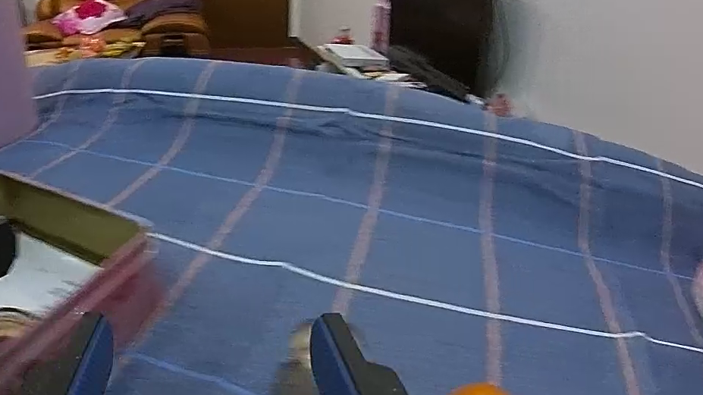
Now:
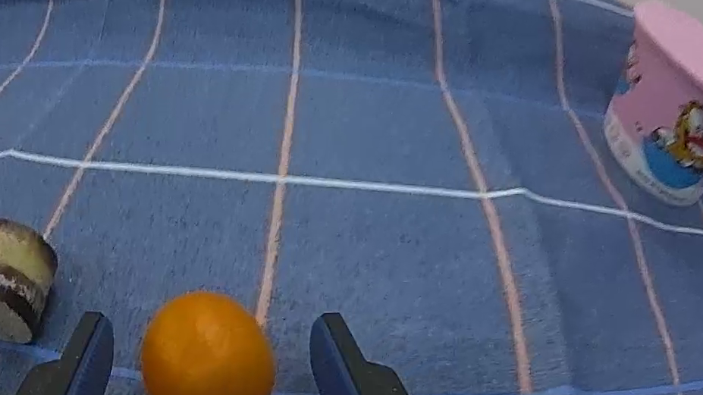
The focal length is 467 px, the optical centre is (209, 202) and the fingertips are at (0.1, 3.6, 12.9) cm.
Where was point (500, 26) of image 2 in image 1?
[629, 207]
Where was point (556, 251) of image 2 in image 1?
[661, 373]
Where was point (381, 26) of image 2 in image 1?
[543, 200]
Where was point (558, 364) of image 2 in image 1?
out of view
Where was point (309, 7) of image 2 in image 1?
[495, 180]
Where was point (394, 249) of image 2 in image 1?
[559, 367]
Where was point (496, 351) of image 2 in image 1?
out of view
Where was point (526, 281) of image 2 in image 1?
[643, 391]
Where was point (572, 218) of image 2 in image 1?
[671, 353]
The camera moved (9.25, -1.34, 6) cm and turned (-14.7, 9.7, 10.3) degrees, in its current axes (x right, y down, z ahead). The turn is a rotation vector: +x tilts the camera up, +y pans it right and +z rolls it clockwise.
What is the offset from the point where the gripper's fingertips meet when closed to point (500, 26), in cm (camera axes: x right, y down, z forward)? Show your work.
Same point in image 1: (629, 207)
Lens distortion: too large to triangulate
Estimated depth ≈ 23.7 cm
Right of the camera ≈ 18.4 cm
Down from the camera ≈ -11.1 cm
Offset = (right, down, depth) − fingertips = (18.4, -11.1, 23.7) − (0.1, 3.6, 12.9) = (18.3, -14.7, 10.8) cm
Is that point where the fingertips would close? no
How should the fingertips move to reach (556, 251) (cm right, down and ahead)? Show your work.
Same point in image 1: (661, 373)
Lens distortion: too large to triangulate
Estimated depth ≈ 14.8 cm
Right of the camera ≈ 13.9 cm
Down from the camera ≈ 2.0 cm
Offset = (right, down, depth) − fingertips = (13.9, 2.0, 14.8) − (0.1, 3.6, 12.9) = (13.8, -1.6, 1.9) cm
Is that point where the fingertips would close? no
